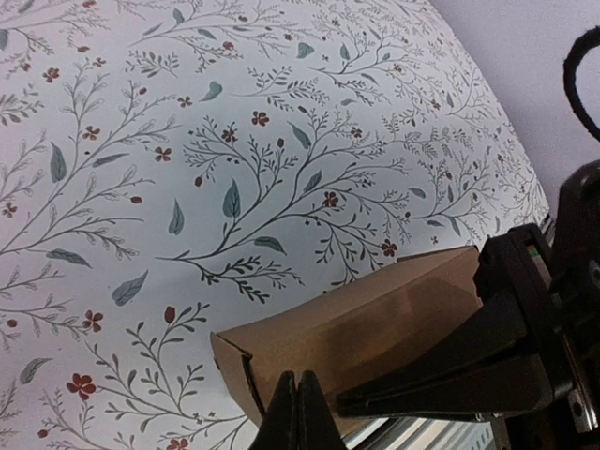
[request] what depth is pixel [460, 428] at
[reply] 0.268m.
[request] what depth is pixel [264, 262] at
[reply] 0.239m.
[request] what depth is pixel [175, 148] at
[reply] 0.234m.
